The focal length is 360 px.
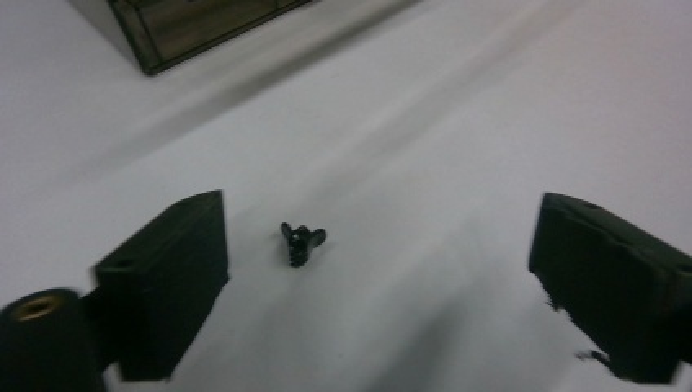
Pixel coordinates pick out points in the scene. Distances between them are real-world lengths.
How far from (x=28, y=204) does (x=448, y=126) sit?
0.178 meters

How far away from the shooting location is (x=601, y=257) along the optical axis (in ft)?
0.231

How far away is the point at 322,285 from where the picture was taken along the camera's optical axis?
0.407 ft

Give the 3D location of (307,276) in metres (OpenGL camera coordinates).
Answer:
(-0.014, -0.029, -0.126)

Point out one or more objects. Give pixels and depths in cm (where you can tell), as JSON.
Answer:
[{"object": "smoked clear drawer box", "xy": [204, 25]}, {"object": "tiny black screw", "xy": [301, 240], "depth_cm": 12.4}]

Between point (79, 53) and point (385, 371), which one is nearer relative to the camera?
point (385, 371)

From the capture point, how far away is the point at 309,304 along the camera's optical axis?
0.394 feet

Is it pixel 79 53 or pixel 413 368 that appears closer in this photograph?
pixel 413 368

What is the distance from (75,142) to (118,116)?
0.81 inches

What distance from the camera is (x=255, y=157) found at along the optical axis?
6.04 inches

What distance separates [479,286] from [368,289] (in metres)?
0.040

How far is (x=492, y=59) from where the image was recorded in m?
0.198

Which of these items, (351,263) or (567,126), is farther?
(567,126)

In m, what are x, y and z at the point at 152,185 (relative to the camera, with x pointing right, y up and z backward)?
(-0.079, 0.004, -0.143)

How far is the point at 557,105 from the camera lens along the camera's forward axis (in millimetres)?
181

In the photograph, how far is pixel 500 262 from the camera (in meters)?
0.132

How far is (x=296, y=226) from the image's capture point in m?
0.137
